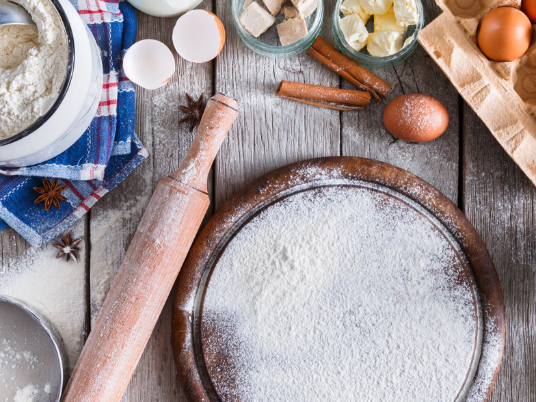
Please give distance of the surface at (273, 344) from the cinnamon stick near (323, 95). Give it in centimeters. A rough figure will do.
Roughly 22 centimeters
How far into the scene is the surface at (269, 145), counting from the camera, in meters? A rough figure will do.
Roughly 0.54 meters
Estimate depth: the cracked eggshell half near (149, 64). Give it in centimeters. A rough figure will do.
Roughly 53 centimeters
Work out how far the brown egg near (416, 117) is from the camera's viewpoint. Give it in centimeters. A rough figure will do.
Roughly 50 centimeters
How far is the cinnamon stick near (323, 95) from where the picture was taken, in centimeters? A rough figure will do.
Roughly 52 centimeters
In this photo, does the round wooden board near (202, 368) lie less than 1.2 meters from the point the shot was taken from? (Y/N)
Y
